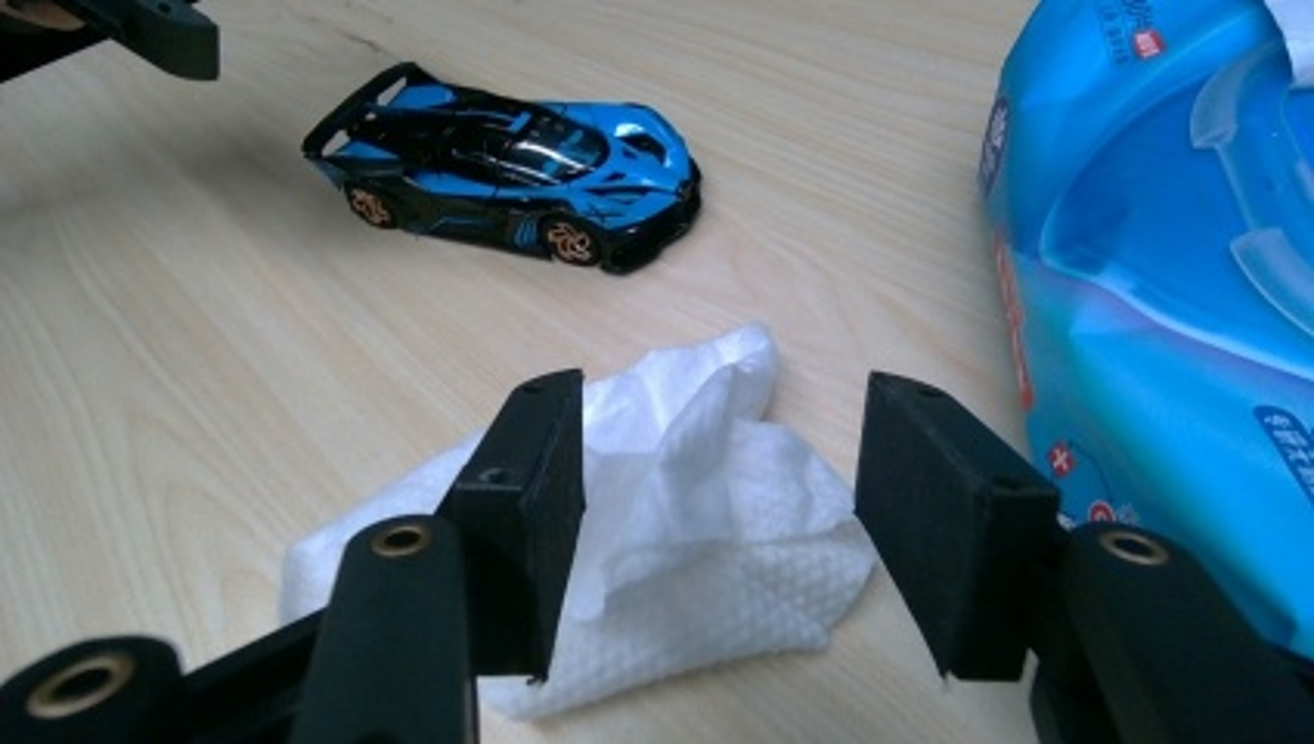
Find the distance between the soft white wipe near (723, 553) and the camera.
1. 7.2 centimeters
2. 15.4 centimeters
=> 2
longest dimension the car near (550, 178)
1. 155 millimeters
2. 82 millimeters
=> 1
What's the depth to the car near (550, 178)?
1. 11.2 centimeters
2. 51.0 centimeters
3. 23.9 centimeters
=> 3
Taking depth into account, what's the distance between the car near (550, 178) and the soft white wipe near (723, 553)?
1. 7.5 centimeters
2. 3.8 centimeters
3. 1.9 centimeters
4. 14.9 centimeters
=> 4
